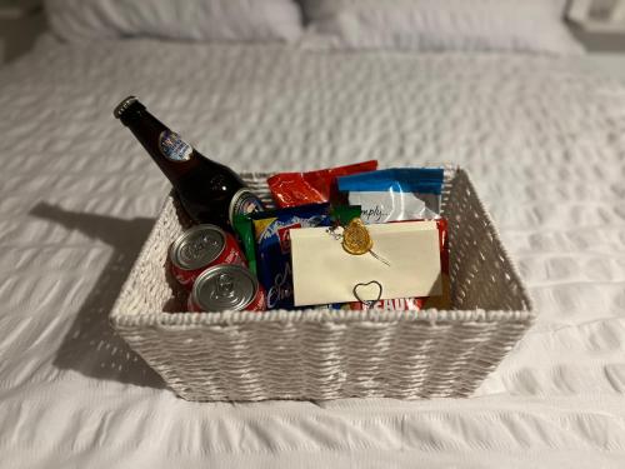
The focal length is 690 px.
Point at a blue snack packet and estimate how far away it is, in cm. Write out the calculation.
Location: (281, 248)
Edges: (268, 308), (295, 206)
Apparent size = √((295 − 268)² + (308 − 206)²) = 106 px
Physical size ≈ 10.0 cm
Distance from the camera = focal length × physical size ÷ apparent size = 690 × 10.0 ÷ 106 = 65.1 cm
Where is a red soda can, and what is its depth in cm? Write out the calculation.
Location: (226, 290)
Edges: (191, 292), (264, 290)
Apparent size = √((264 − 191)² + (292 − 290)²) = 73 px
Physical size ≈ 6.2 cm
Distance from the camera = focal length × physical size ÷ apparent size = 690 × 6.2 ÷ 73 = 58.6 cm
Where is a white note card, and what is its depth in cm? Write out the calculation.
Location: (365, 269)
Edges: (293, 270), (439, 258)
Apparent size = √((439 − 293)² + (270 − 258)²) = 146 px
Physical size ≈ 13.1 cm
Distance from the camera = focal length × physical size ÷ apparent size = 690 × 13.1 ÷ 146 = 61.9 cm
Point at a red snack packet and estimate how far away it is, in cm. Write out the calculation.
Location: (313, 184)
Edges: (273, 195), (376, 166)
Apparent size = √((376 − 273)² + (195 − 166)²) = 107 px
Physical size ≈ 11.0 cm
Distance from the camera = focal length × physical size ÷ apparent size = 690 × 11.0 ÷ 107 = 70.9 cm
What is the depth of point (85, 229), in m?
0.81
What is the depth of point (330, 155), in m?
0.95
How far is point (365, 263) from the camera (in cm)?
61.3
